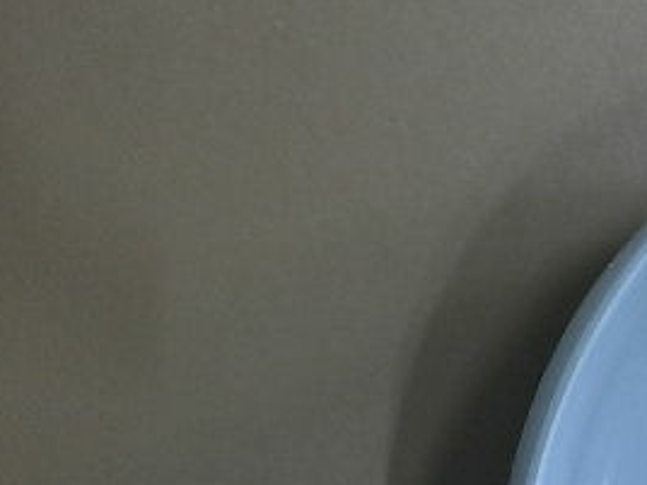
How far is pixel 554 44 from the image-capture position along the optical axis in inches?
9.83

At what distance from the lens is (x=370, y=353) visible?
9.50 inches

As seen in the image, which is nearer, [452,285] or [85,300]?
[85,300]

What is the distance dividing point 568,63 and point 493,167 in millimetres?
31

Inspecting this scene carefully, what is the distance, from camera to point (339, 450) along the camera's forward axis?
24.1 cm

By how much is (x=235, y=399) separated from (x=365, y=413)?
0.029 meters

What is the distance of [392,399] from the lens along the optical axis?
24.4 cm

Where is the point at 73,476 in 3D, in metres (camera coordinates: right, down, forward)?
(-0.046, 0.043, 0.220)

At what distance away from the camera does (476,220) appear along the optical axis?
0.812 feet

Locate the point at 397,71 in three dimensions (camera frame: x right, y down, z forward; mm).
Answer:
(15, -36, 235)

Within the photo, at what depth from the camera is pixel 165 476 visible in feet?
0.745

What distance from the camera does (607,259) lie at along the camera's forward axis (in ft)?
0.862

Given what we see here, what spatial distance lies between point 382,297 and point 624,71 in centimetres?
8.0

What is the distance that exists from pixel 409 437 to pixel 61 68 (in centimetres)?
10.7

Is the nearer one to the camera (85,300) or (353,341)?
(85,300)

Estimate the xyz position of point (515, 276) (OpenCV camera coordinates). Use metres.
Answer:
(0.043, 0.008, 0.253)

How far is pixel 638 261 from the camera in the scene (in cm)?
23.2

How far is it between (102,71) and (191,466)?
0.260 ft

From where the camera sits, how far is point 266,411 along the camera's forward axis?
233 millimetres

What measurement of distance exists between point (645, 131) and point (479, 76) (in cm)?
4.8
